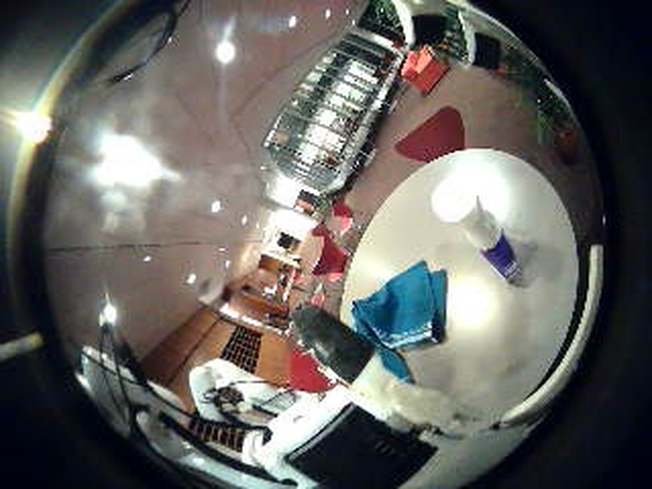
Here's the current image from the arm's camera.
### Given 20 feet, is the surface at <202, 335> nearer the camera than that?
yes

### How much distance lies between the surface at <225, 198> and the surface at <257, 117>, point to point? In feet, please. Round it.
7 feet

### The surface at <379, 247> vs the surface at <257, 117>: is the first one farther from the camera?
no

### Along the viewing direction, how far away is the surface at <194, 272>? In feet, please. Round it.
9 feet

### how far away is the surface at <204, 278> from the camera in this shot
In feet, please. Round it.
10 feet

